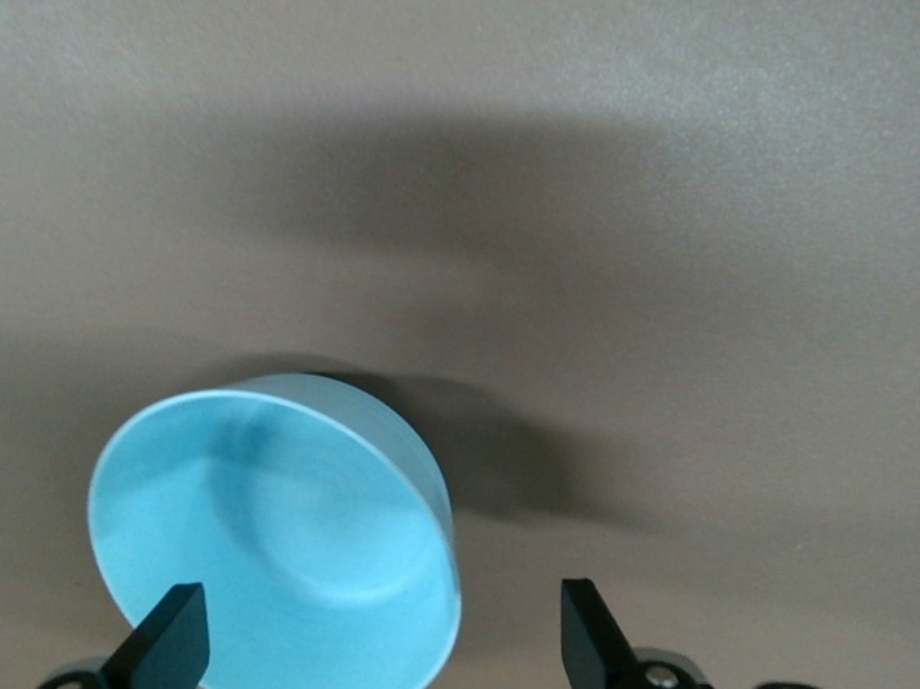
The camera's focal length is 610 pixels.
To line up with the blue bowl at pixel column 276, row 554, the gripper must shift left.
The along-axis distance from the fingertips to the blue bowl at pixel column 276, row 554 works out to 7.1 cm.
